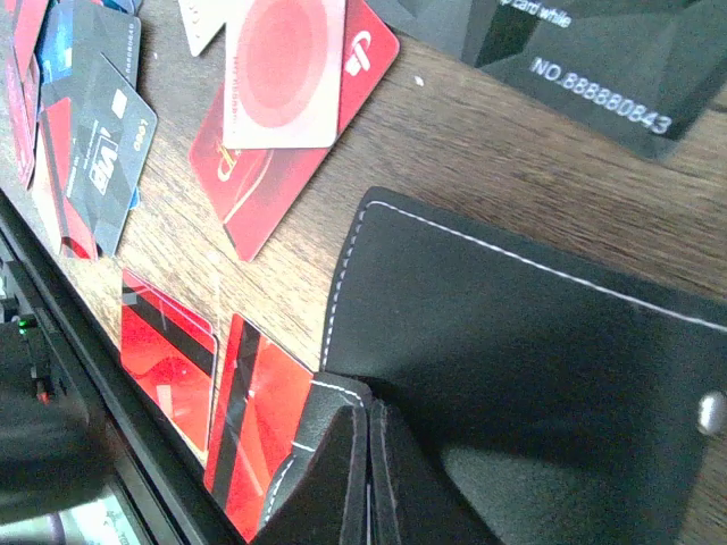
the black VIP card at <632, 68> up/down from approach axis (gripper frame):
7.1 cm up
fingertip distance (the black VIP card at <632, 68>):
8.2 cm
